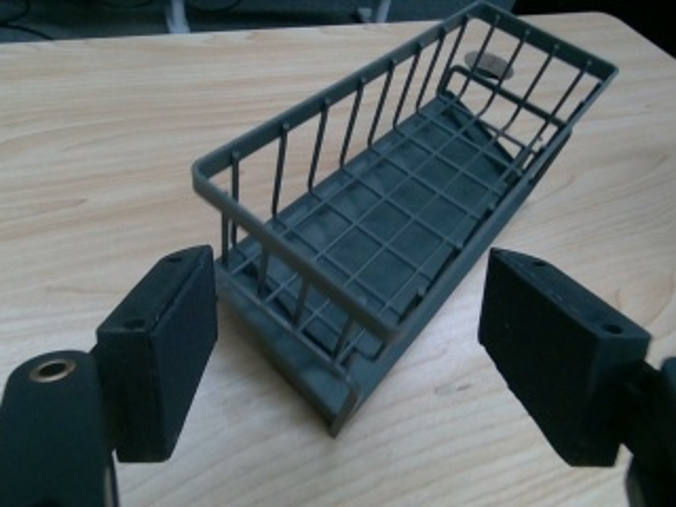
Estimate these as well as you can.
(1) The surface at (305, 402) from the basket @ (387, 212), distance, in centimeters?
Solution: Around 11.9 cm, point to point.
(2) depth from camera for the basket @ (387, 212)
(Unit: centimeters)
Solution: Looks like 27.4 cm.
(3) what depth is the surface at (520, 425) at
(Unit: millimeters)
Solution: Approximately 237 mm.
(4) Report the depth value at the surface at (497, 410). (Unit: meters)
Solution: It's 0.240 m away.
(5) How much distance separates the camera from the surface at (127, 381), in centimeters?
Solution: It's roughly 6.7 cm from the lens.
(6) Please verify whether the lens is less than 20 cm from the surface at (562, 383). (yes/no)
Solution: Yes
